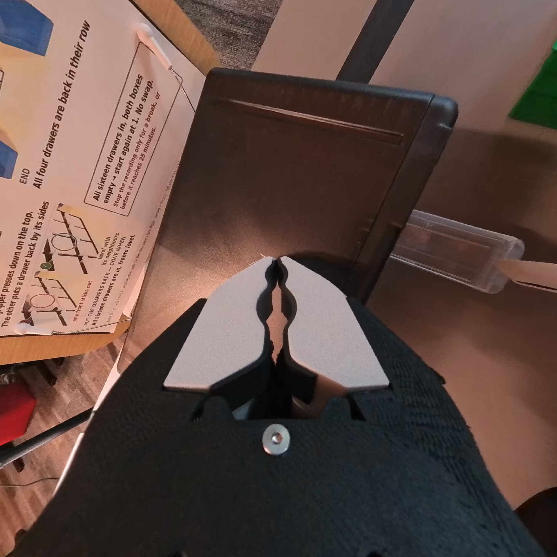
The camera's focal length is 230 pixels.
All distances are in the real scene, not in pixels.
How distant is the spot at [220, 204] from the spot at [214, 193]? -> 1.0 cm
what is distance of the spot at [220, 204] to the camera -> 16.1 cm
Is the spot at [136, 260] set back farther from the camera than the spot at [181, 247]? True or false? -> true
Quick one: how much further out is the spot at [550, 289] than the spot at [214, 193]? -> 4.2 cm
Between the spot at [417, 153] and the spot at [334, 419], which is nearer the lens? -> the spot at [334, 419]
